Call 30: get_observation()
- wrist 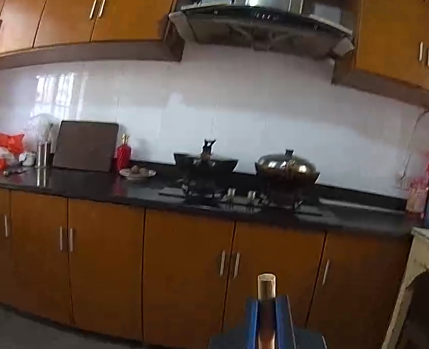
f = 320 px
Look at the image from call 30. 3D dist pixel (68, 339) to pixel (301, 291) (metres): 1.17
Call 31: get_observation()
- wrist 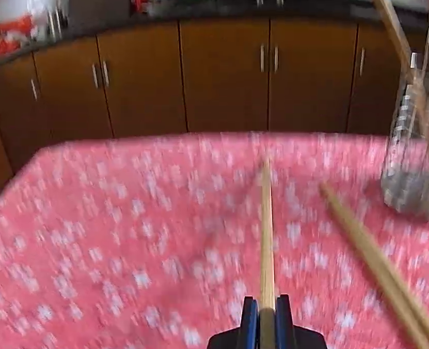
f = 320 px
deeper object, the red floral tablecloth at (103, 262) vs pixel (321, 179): pixel (321, 179)
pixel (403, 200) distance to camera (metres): 0.25
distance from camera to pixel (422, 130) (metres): 0.22
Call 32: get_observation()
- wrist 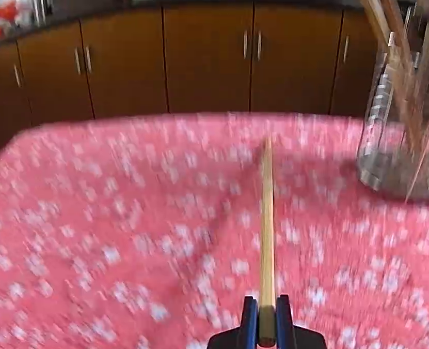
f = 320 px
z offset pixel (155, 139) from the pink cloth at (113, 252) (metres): 0.14
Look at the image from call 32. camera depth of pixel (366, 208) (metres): 0.25
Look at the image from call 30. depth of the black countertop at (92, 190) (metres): 1.36
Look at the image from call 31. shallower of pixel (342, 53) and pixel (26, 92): pixel (342, 53)
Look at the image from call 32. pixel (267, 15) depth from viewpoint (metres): 1.20
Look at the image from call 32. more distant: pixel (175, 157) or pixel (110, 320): pixel (175, 157)
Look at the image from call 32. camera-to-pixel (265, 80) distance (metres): 1.36
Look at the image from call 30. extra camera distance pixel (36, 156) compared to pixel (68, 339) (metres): 0.50
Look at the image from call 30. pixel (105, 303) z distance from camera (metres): 1.34
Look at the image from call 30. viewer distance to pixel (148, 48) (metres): 1.56
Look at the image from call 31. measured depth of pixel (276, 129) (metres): 1.45
